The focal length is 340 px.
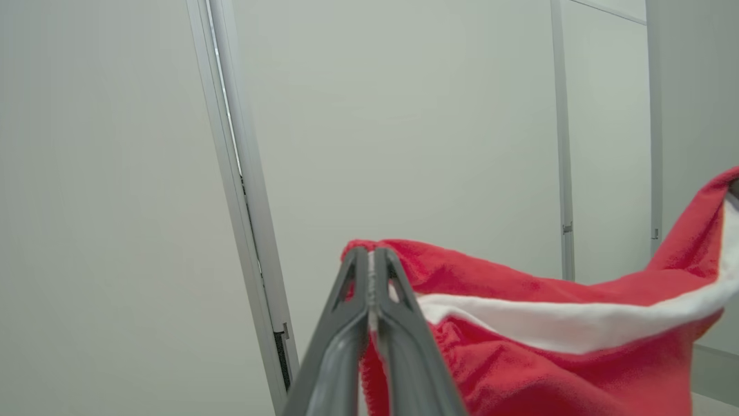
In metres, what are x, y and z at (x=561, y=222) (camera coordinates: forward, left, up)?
(1.153, -0.667, -0.049)

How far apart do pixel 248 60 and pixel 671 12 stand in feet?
3.472

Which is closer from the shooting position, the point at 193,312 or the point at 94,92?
the point at 94,92

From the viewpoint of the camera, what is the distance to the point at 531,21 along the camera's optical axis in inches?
38.73

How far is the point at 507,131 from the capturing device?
0.981 metres

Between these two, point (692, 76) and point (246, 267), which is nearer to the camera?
point (246, 267)

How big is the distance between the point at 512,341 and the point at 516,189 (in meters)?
0.982

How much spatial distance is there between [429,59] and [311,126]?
1.112ft

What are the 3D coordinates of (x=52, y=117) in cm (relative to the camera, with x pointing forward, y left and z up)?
(46.6, 43.3, 12.5)

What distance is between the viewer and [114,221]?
507 mm

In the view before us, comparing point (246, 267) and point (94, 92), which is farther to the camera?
point (246, 267)

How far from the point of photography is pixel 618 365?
0.130 meters

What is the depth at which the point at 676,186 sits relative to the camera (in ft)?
2.980

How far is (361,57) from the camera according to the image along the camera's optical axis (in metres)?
0.710

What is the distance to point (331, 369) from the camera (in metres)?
0.065

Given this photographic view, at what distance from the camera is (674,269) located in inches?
6.70

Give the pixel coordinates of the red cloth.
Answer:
(557, 391)

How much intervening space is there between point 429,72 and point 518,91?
1.124ft
